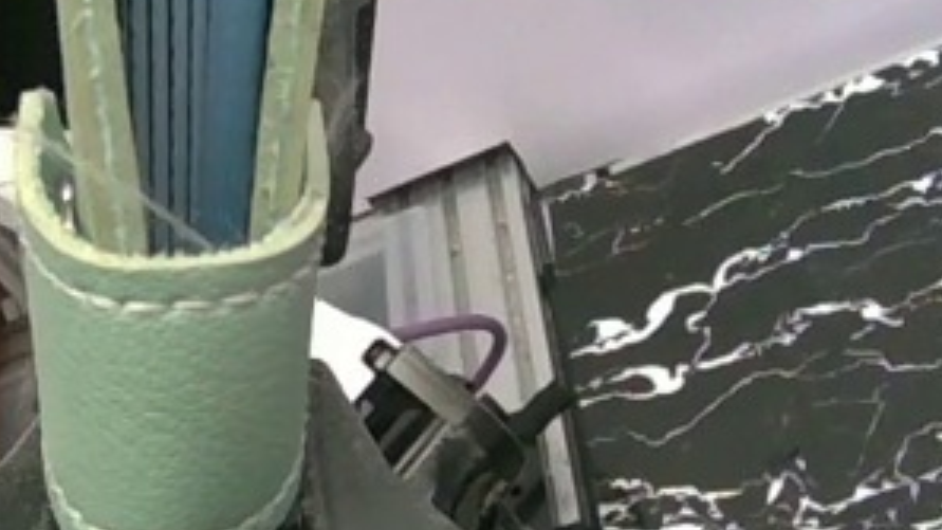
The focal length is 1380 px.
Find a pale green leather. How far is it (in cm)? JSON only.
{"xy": [169, 334], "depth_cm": 8.5}
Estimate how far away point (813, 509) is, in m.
0.575
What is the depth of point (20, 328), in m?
1.005
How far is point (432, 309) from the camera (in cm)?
78.6
